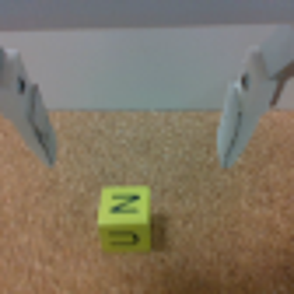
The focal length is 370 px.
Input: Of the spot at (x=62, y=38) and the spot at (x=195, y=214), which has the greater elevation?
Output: the spot at (x=62, y=38)
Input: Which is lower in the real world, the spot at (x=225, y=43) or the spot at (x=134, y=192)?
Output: the spot at (x=134, y=192)
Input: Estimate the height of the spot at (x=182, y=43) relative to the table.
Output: 72 millimetres
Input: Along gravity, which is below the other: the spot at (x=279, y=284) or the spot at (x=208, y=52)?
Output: the spot at (x=279, y=284)
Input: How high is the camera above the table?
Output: 239 millimetres
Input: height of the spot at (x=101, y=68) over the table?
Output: 46 millimetres
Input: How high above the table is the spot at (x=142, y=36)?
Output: 79 millimetres
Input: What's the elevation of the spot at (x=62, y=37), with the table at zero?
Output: 78 millimetres
